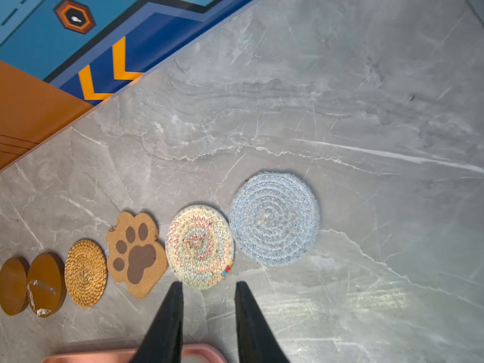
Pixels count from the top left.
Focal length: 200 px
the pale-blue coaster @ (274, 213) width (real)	4.1 inches
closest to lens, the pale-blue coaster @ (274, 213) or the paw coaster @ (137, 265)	The pale-blue coaster
